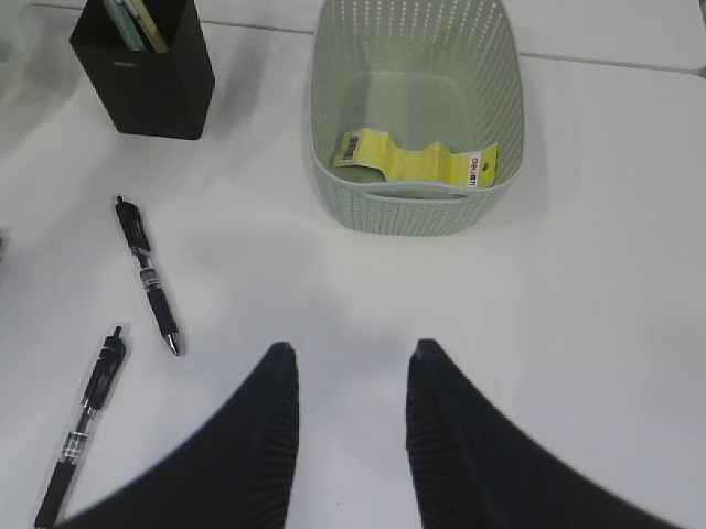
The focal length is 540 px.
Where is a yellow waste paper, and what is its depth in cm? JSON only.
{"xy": [366, 148], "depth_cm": 45.5}
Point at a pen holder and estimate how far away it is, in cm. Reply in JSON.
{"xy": [156, 94], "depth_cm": 43.2}
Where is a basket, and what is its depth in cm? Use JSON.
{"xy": [425, 71], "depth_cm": 51.8}
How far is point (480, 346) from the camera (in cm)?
40.0
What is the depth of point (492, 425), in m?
0.083
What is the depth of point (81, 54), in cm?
40.0
